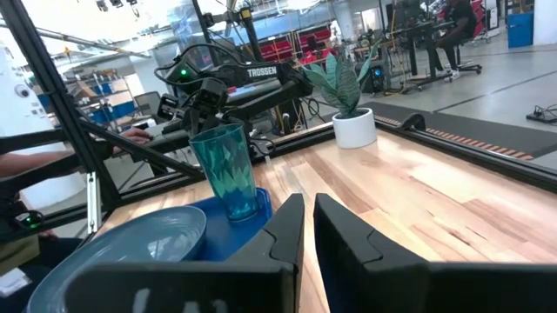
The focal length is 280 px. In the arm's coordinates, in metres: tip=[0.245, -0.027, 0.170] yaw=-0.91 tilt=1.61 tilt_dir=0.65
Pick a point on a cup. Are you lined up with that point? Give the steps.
Cup: at (219, 146)
Where the gripper would land if it went straight down: below the picture
Offset right in the picture ≈ -0.120 m
Offset up in the picture ≈ 0.324 m
Picture right, in the arm's axes = (cos(yaw), sin(yaw)) = (cos(-0.91), sin(-0.91)) = (0.614, -0.790)
Picture up, in the arm's axes = (-sin(yaw), cos(yaw)) = (0.790, 0.614)
Move = offset right × picture right + offset up × picture up = -0.120 × (0.614, -0.790) + 0.324 × (0.790, 0.614) = (0.182, 0.294) m
Target = tip + move = (0.245, -0.027) + (0.182, 0.294) = (0.427, 0.267) m
Distance to move = √(0.182² + 0.294²) = 0.346 m
Lined up (within 0.02 m)? 0.346 ≥ 0.02, so no
